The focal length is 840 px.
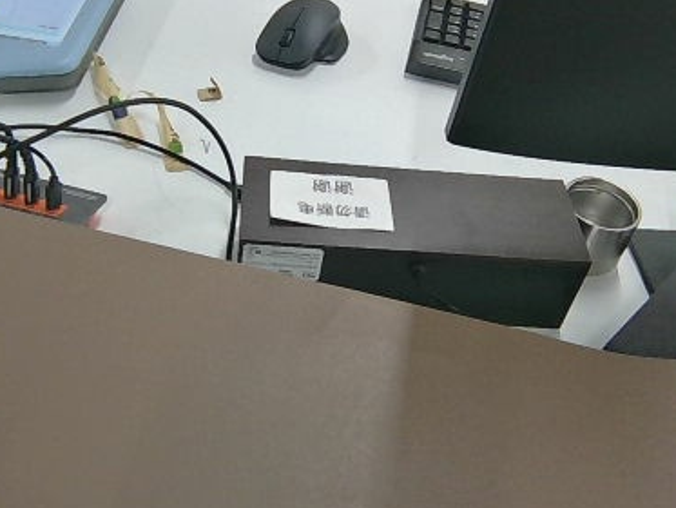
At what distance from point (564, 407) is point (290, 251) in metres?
0.191

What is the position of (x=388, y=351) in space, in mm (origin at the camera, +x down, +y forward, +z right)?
(48, 422, 25)

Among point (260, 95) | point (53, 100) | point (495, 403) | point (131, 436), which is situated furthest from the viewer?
point (260, 95)

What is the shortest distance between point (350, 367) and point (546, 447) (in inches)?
3.86

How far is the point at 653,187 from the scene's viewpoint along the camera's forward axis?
0.705m

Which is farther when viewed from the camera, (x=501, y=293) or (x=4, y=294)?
(x=501, y=293)

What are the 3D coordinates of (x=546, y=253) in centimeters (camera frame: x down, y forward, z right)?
(-0.1, 54.0, 13.3)

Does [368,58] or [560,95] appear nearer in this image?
[560,95]

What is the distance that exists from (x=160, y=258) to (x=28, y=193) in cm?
16.0

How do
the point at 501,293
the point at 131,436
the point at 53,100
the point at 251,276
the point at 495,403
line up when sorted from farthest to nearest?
the point at 53,100 > the point at 501,293 > the point at 251,276 > the point at 495,403 > the point at 131,436

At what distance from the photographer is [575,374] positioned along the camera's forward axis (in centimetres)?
42.7

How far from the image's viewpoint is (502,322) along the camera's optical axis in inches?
22.79

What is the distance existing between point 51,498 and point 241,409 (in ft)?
0.290

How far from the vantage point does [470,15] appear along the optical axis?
2.723 feet

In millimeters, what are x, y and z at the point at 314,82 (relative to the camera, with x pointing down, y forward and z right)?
(-154, 746, -21)

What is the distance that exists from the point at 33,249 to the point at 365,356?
0.181 m

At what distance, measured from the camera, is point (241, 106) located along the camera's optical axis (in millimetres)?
709

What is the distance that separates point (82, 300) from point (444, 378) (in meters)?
0.183

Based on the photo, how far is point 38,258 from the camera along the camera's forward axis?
43.2 cm

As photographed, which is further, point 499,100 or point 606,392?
point 499,100

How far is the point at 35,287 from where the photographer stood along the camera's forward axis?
42.0 centimetres

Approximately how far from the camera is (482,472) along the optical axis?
0.385 metres

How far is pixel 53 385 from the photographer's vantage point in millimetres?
384
